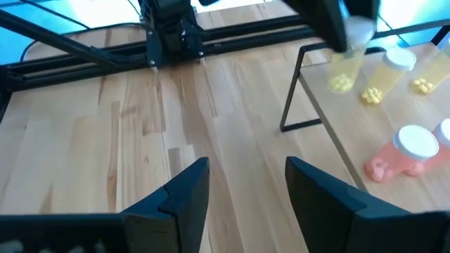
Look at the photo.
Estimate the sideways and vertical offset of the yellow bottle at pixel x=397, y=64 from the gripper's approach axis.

right: 5.8 inches, then up: 1.4 inches

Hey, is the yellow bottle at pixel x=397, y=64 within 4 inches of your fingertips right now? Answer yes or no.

no

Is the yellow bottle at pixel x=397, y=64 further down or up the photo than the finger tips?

up

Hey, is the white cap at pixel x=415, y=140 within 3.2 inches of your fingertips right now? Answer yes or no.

no

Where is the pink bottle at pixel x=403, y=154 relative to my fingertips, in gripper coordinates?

right: 4.7 inches, then down: 0.9 inches, then forward: 2.2 inches

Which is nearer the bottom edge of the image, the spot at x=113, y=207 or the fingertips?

the spot at x=113, y=207

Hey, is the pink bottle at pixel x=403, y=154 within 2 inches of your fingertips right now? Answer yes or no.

no

